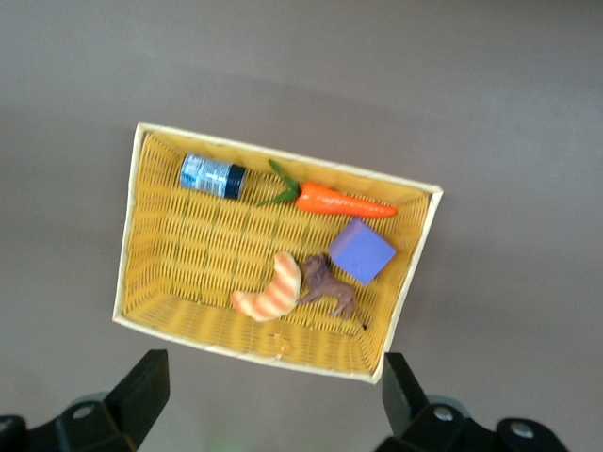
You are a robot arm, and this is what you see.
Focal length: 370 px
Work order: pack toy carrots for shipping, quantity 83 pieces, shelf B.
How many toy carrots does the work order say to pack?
83 pieces
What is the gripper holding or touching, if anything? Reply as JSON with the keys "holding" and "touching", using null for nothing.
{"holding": null, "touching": null}
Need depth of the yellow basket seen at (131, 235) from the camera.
Approximately 18.8in.
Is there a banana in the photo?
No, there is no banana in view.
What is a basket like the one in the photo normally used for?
Holding or carrying things
